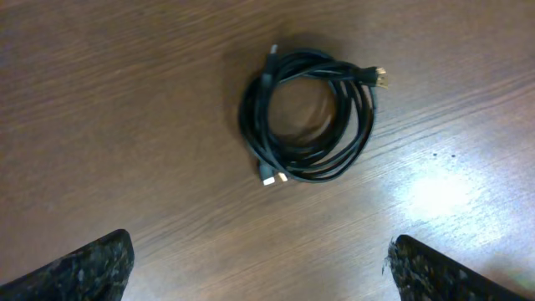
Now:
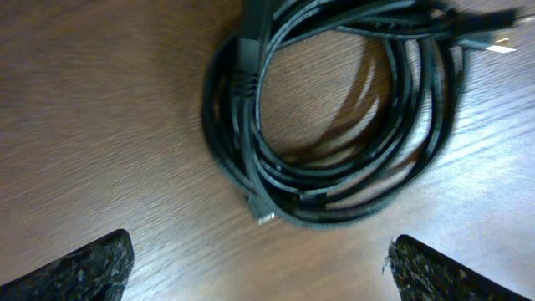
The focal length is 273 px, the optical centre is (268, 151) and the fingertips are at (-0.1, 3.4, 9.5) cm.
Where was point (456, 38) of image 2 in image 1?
[358, 80]
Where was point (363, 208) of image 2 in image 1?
[330, 172]
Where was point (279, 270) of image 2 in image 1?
[275, 226]
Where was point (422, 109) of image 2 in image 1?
[353, 117]
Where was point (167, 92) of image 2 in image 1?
[220, 104]
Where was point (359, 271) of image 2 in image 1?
[329, 231]
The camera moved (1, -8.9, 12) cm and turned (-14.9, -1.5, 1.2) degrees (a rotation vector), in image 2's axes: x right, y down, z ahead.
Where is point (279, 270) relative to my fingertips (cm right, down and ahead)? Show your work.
Match in image 1: (275, 226)
Lens distortion: small
Without the rotation = (275, 226) rotated by (14.9, 1.5, -1.2) degrees = (283, 153)
Shift in y = 153 - 270 = -117 px
Pixels from centre = 153 - 151 = 2 px
Depth = (focal length * move down - pixels from centre * move ahead) / shift = (273 * (-8.9) - 2 * 12) / (-117) = (-2429.7 - 24) / (-117) = -2453.7 / (-117) = 21.0 cm
Right of the camera = (x - centre x) * depth / focal length = (279 - 268) * 21.0 / 273 = 0.8 cm
Down from the camera = (y - centre y) * depth / focal length = (270 - 151) * 21.0 / 273 = 9.2 cm
Offset = (right, down, depth) - fingertips = (0.8, 9.2, 21.0) - (-0.1, 3.4, 9.5) = (0.9, 5.8, 11.5) cm
Would the fingertips close on that exact spot? no
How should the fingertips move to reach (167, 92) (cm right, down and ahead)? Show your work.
Match in image 1: (220, 104)
Lens distortion: small
Without the rotation = (220, 104) rotated by (14.9, 1.5, -1.2) degrees = (222, 27)
Shift in y = 27 - 92 = -65 px
Pixels from centre = 27 - 151 = -124 px
Depth = (focal length * move down - pixels from centre * move ahead) / shift = (273 * (-8.9) - (-124) * 12) / (-65) = (-2429.7 - (-1488)) / (-65) = -941.7 / (-65) = 14.5 cm
Right of the camera = (x - centre x) * depth / focal length = (167 - 268) * 14.5 / 273 = -5.4 cm
Down from the camera = (y - centre y) * depth / focal length = (92 - 151) * 14.5 / 273 = -3.1 cm
Offset = (right, down, depth) - fingertips = (-5.4, -3.1, 14.5) - (-0.1, 3.4, 9.5) = (-5.3, -6.5, 5.0) cm
Would the fingertips close on that exact spot? no
